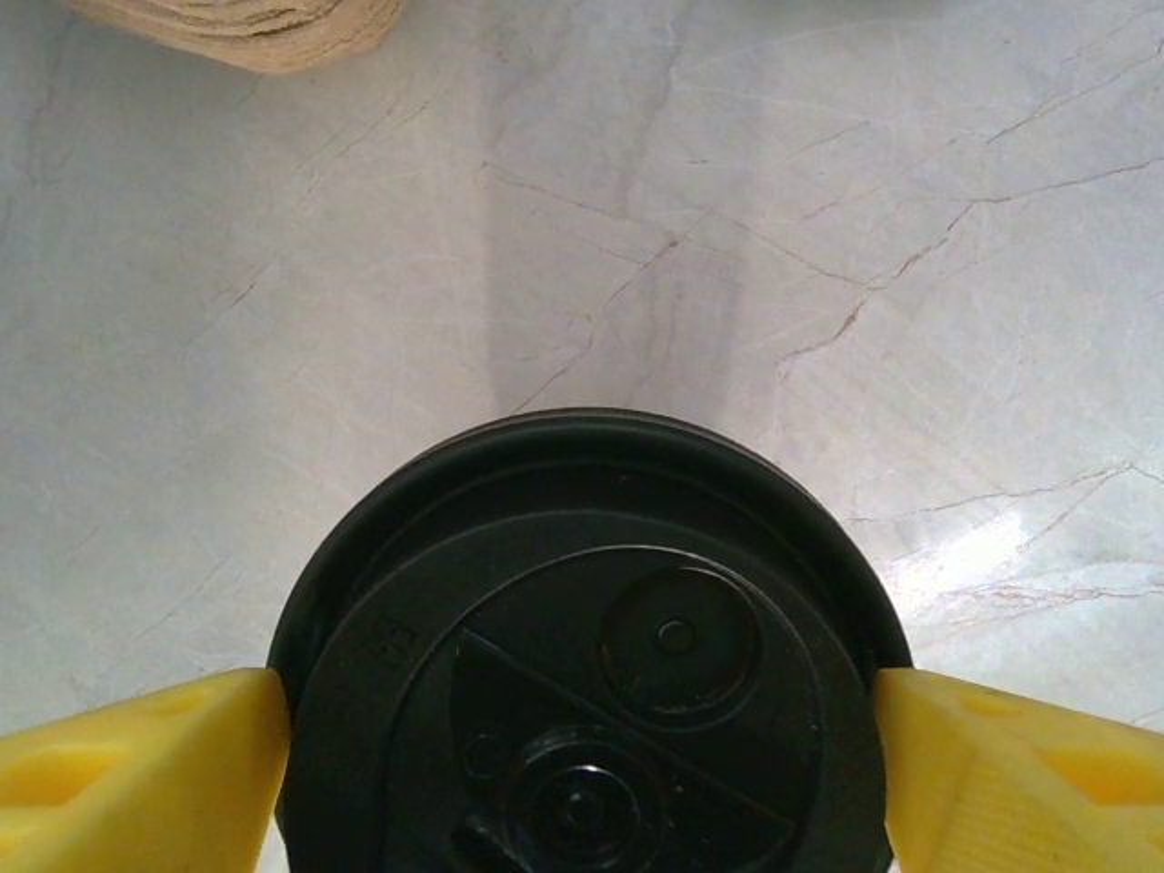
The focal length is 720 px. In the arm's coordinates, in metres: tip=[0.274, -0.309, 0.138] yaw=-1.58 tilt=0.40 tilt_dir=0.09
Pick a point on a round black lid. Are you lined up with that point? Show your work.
Round black lid: pixel (592, 655)
Spot straight below the gripper: (577, 709)
Offset right in the image ≈ 0.003 m
Offset up in the image ≈ 0.011 m
Image right, in the arm's axes = (cos(yaw), sin(yaw)) = (cos(-1.58), sin(-1.58)) = (-0.009, -1.000)
Image up, in the arm's axes = (-sin(yaw), cos(yaw)) = (1.000, -0.009)
Move = offset right · image right + offset up · image up = 0.003 · (-0.009, -1.000) + 0.011 · (1.000, -0.009) = (0.011, -0.003) m
New position = tip + move = (0.274, -0.309) + (0.011, -0.003) = (0.285, -0.312) m
Distance to move = √(0.011² + (-0.003)²) = 0.011 m
Lined up (within 0.02 m)? 0.011 < 0.02, so yes
